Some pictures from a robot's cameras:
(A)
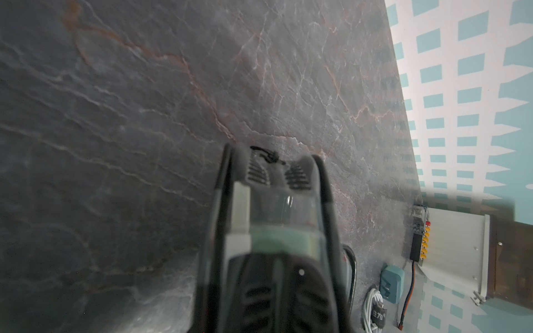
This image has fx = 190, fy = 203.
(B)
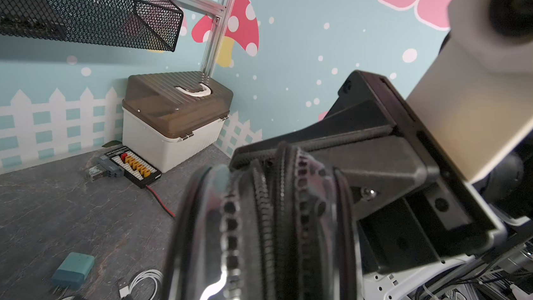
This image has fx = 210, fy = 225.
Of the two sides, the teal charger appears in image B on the left.
